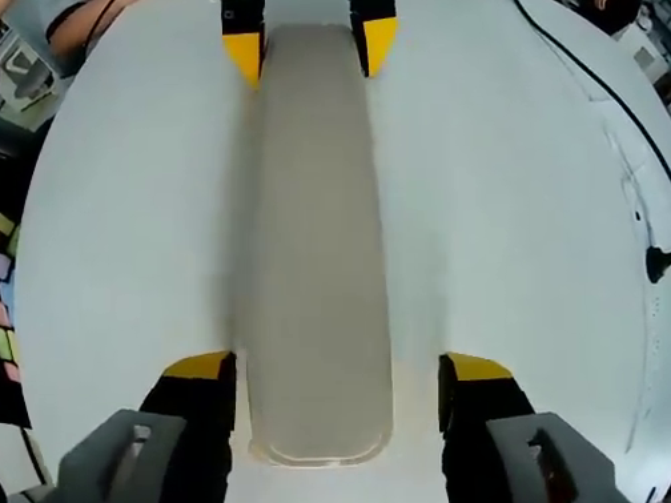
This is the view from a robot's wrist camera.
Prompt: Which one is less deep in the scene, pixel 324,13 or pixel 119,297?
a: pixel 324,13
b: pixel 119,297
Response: b

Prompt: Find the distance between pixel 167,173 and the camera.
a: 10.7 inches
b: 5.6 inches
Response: b

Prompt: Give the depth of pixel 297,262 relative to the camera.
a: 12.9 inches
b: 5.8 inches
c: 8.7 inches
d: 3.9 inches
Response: d

